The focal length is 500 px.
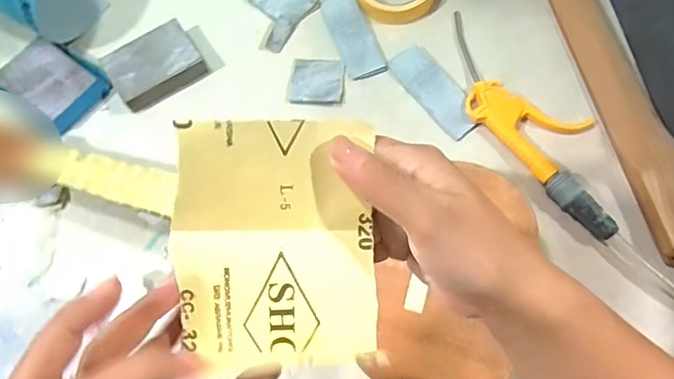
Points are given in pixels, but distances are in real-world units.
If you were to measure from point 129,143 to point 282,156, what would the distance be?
0.40 m

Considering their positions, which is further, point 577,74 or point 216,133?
point 577,74

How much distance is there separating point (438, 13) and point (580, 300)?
440 millimetres

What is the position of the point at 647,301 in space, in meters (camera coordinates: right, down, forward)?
(0.289, 0.105, 0.468)

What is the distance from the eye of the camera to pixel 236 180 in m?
0.22

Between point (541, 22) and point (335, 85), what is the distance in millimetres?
247

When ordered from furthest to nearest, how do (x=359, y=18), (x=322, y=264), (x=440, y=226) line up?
(x=359, y=18)
(x=322, y=264)
(x=440, y=226)

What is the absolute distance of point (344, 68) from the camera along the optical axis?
56.7cm

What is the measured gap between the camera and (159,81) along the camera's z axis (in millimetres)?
555

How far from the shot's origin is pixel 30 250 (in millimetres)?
510

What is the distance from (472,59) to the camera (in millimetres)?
565

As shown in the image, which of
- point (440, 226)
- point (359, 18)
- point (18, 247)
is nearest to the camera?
point (440, 226)

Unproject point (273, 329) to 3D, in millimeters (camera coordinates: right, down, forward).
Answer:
(-29, 64, 231)

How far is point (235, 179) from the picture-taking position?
0.22 metres

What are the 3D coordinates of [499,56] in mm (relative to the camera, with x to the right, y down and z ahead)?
(181, -148, 563)

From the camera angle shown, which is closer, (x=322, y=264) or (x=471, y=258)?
(x=471, y=258)

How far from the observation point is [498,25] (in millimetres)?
574

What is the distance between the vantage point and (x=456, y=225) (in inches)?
8.17

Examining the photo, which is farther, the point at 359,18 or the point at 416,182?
the point at 359,18

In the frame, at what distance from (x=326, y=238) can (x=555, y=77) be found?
16.71 inches

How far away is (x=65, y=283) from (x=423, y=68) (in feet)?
1.42

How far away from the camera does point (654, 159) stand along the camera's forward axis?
0.48 m

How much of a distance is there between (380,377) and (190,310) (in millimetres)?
217
